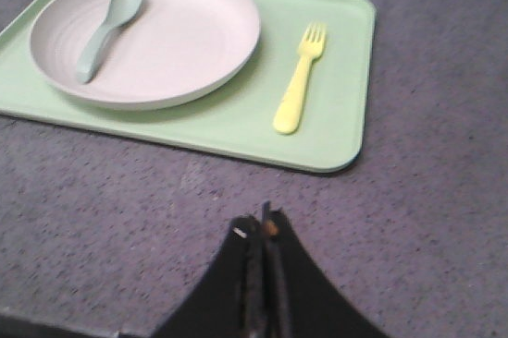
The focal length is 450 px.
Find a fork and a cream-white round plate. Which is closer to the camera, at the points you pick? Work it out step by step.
Fork: pixel (286, 122), depth ≈ 39.7 cm
Cream-white round plate: pixel (193, 35), depth ≈ 49.0 cm
Compare the depths: 39.7 < 49.0
Answer: fork
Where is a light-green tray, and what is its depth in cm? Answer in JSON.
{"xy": [229, 122], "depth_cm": 40.4}
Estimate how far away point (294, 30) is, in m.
0.501
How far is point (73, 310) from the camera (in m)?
0.290
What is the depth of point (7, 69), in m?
0.443
